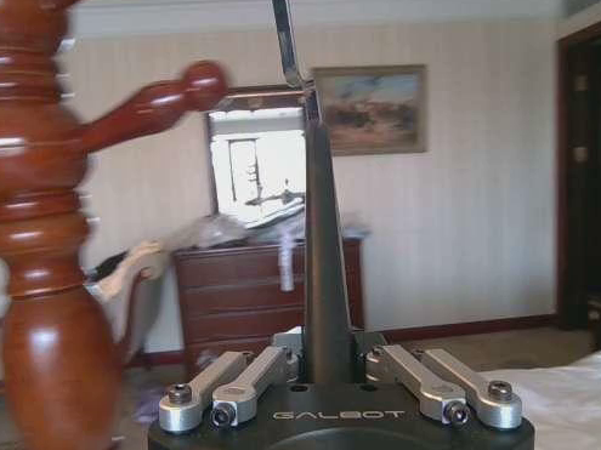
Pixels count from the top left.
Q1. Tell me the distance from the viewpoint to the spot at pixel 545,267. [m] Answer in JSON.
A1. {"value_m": 3.65}

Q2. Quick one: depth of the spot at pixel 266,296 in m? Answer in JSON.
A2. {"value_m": 2.97}

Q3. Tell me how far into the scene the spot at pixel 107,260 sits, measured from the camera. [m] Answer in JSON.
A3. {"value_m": 3.27}

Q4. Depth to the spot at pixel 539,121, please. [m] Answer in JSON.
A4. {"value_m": 3.52}

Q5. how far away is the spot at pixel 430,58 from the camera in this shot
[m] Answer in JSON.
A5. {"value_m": 3.41}

